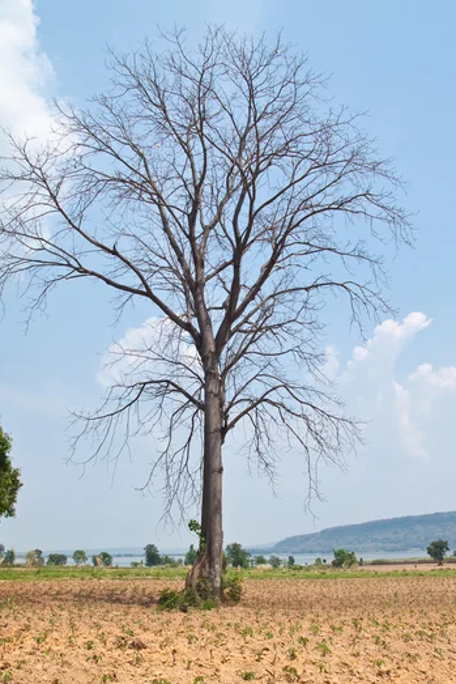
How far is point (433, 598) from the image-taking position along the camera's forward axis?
18575 mm

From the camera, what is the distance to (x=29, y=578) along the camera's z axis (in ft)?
82.6

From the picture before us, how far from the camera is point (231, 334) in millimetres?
17209

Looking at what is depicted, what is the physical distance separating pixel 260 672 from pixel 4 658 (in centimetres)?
295

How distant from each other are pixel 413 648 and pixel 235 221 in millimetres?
10155

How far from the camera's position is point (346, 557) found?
47715 mm

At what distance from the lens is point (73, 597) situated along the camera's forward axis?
639 inches

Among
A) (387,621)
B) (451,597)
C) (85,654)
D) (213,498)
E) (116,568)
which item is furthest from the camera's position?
(116,568)

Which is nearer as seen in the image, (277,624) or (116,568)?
(277,624)

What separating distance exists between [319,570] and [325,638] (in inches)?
1169

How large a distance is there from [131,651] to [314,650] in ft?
8.26

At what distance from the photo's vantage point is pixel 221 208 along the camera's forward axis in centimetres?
1771

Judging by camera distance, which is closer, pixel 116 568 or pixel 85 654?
pixel 85 654

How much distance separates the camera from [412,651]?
1026cm

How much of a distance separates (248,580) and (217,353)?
551 inches

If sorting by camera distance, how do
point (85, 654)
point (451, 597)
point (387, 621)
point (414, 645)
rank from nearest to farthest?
point (85, 654) → point (414, 645) → point (387, 621) → point (451, 597)

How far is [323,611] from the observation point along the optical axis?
47.9 feet

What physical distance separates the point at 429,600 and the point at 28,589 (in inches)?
409

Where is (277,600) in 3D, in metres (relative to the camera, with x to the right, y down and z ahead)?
(1.19, 6.22, 17.14)

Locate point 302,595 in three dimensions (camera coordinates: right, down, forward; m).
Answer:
(1.98, 6.73, 18.91)

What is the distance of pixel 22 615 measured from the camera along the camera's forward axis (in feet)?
39.6

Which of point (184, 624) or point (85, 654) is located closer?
point (85, 654)

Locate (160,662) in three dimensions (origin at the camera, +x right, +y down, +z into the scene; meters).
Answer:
(-0.80, 3.76, 8.39)
